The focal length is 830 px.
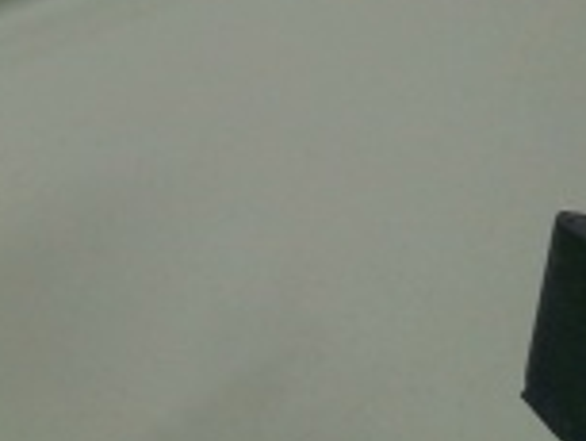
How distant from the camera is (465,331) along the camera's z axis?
21.6cm

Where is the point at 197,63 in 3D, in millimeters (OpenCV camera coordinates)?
(-30, -49, 261)

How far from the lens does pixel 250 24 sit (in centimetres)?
27.6

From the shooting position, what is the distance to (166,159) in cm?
23.4

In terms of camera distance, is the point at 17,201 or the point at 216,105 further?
the point at 216,105

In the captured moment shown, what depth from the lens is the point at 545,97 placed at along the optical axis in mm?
279

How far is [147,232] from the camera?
21.7 centimetres

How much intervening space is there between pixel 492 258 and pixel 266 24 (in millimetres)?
106

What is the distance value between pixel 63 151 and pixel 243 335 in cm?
7.5

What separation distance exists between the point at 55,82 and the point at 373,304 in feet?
0.38

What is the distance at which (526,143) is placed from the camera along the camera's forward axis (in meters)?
0.27

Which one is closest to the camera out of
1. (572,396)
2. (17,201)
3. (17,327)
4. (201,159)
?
(572,396)

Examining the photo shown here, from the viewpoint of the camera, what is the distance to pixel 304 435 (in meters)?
0.19

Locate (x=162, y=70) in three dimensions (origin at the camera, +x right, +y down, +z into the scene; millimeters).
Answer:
(-41, -46, 256)

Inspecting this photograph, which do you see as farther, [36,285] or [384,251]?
[384,251]

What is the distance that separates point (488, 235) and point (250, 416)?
0.292ft

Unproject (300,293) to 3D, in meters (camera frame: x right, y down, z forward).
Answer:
(0.001, 0.019, 0.214)

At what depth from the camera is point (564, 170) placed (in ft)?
0.85

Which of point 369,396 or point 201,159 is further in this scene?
point 201,159

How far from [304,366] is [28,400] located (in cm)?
6.6

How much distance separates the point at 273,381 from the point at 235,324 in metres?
0.02

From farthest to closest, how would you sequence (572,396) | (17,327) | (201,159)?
(201,159), (17,327), (572,396)

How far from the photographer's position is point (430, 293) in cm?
22.2
